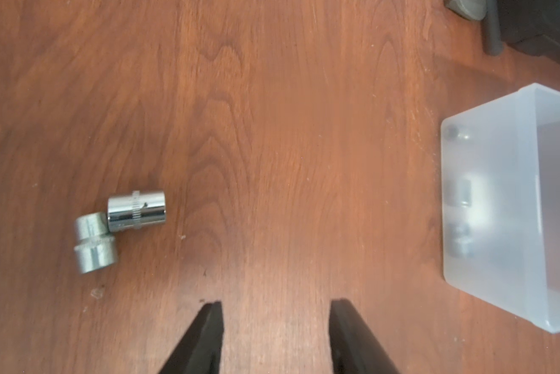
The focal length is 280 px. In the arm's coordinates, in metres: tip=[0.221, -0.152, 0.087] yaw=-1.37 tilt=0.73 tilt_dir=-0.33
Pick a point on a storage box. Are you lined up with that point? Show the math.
Storage box: pixel (526, 149)
Going straight down, the gripper lands at: (225, 259)
Offset right in the image ~ 0.180 m
Offset up in the image ~ 0.061 m
Image right, in the arm's axes = (cos(yaw), sin(yaw)) = (cos(-1.37), sin(-1.37)) = (0.199, -0.980)
Image up, in the arm's axes = (-sin(yaw), cos(yaw)) = (0.980, 0.199)
Move = offset right * image right + offset up * image up = 0.180 * (0.199, -0.980) + 0.061 * (0.980, 0.199) = (0.096, -0.164) m
Goal = tip + move = (0.221, -0.152) + (0.096, -0.164) = (0.317, -0.316) m
Length of the move = sqrt(0.096**2 + (-0.164)**2) = 0.190 m
Lined up (within 0.02 m)? 0.190 >= 0.02, so no
